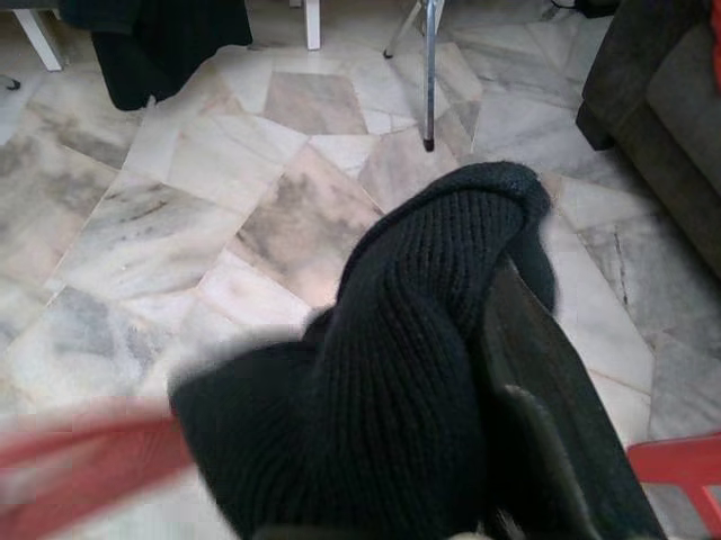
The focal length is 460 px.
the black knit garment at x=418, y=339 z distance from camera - 5.7 centimeters.
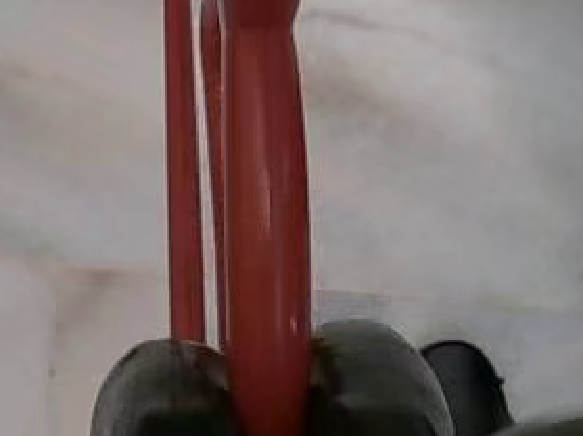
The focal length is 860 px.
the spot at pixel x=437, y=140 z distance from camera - 64.2 centimeters.
